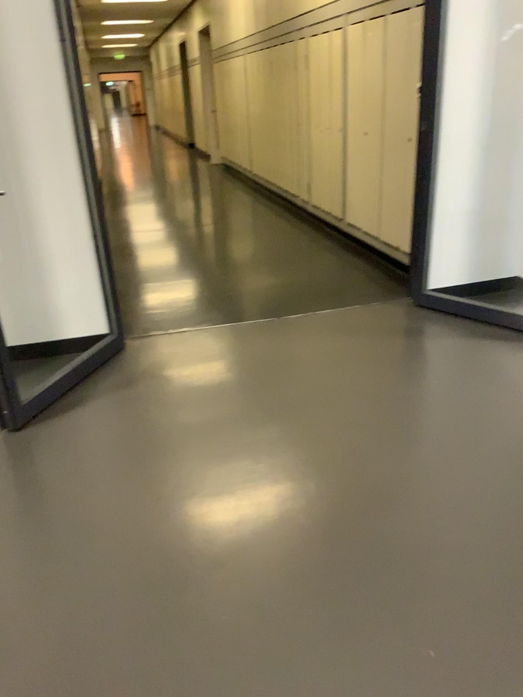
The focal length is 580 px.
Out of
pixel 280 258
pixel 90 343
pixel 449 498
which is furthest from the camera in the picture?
pixel 280 258

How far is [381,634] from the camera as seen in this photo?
157cm

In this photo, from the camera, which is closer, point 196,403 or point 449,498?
point 449,498

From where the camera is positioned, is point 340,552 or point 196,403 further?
point 196,403

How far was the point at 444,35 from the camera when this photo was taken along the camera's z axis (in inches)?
129

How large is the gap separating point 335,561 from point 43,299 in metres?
2.25

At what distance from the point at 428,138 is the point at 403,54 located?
80 centimetres

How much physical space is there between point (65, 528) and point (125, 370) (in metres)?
1.24

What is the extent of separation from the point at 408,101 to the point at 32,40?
240 cm

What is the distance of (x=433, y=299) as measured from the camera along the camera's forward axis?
3.79 m

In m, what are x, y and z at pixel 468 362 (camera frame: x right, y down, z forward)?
(1.09, 0.11, 3.05)

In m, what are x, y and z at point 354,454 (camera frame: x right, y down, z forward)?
(0.38, 0.46, 2.35)

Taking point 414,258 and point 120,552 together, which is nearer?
point 120,552

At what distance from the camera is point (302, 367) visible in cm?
309

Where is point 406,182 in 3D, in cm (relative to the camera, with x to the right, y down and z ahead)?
(103, -112, 413)

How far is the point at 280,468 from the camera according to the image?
2293 mm

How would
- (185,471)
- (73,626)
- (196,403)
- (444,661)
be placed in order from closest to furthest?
(444,661) → (73,626) → (185,471) → (196,403)

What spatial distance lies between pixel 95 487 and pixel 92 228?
5.11 ft

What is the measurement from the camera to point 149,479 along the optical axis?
226cm

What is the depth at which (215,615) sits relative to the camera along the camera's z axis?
166 cm

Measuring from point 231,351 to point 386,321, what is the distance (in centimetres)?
101

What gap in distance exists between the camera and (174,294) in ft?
13.9

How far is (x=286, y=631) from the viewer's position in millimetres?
1597
